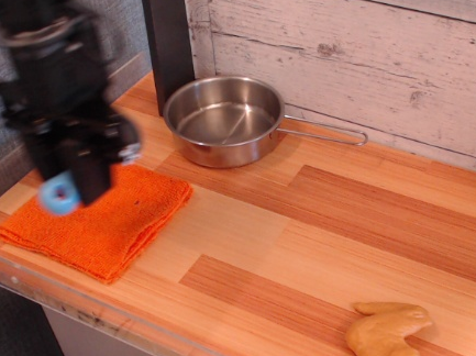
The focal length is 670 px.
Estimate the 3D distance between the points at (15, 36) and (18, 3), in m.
0.017
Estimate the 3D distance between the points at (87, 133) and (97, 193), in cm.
4.8
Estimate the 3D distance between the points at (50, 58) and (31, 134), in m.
0.057
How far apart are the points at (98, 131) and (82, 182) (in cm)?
3.3
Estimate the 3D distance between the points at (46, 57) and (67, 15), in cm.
3.3
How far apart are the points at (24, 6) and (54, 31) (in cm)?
1.8
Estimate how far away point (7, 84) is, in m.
0.413
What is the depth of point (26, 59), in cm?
36.6
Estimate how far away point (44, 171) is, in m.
0.419
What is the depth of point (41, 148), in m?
0.411
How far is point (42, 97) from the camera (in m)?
0.378
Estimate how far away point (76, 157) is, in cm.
39.0
